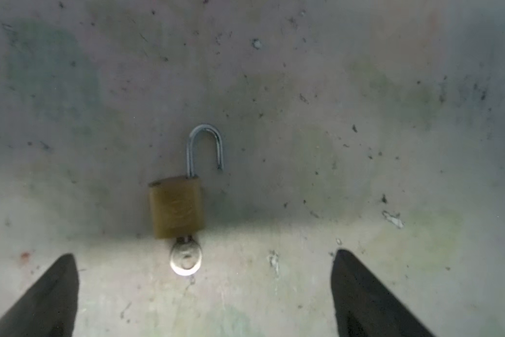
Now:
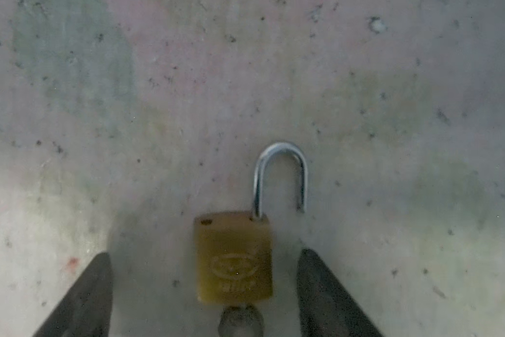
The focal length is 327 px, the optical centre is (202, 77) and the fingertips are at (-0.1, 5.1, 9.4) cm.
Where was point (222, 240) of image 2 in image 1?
[168, 193]
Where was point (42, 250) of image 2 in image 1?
[35, 225]
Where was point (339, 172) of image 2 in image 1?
[243, 141]
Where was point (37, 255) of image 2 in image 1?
[31, 229]
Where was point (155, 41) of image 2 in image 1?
[112, 64]
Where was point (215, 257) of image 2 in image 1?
[164, 205]
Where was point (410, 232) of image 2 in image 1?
[292, 176]
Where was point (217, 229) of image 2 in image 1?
[164, 187]
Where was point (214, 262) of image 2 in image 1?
[164, 208]
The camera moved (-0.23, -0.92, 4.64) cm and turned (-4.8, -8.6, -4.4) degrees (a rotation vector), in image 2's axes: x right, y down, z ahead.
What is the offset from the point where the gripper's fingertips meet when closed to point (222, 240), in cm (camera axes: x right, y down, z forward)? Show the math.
Same point in image 1: (168, 193)
Lens distortion: small
With the camera's turn undone = (168, 193) rotated by (4.8, 8.6, 4.4) degrees = (210, 161)
Parallax in y = 161 - 240 = -79 px
Pixels from centre = 161 - 77 = 84 px
Depth = (focal length × move down - pixels from centre × move ahead) / parallax = (327 × (-0.92) - 84 × 4.64) / (-79) = (-300.84 - 389.76) / (-79) = -690.6 / (-79) = 8.7 cm
Right of the camera ≈ 0.5 cm
Down from the camera ≈ 4.0 cm
From the fingertips = (right, down, depth) - fingertips = (0.5, 4.0, 8.7) - (-0.1, 5.1, 9.4) = (0.6, -1.1, -0.7) cm
If I closed now, would that point be between the fingertips? maybe
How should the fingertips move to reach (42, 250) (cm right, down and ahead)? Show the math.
Same point in image 1: (35, 225)
Lens distortion: small
With the camera's turn undone = (35, 225) rotated by (4.8, 8.6, 4.4) degrees = (88, 175)
Parallax in y = 175 - 250 = -75 px
Pixels from centre = 175 - 77 = 98 px
Depth = (focal length × move down - pixels from centre × move ahead) / parallax = (327 × (-0.92) - 98 × 4.64) / (-75) = (-300.84 - 454.72) / (-75) = -755.56 / (-75) = 10.1 cm
Right of the camera ≈ -4.9 cm
Down from the camera ≈ 5.0 cm
From the fingertips = (right, down, depth) - fingertips = (-4.9, 5.0, 10.1) - (-0.1, 5.1, 9.4) = (-4.8, -0.1, 0.7) cm
If I closed now, would that point be between the fingertips? maybe
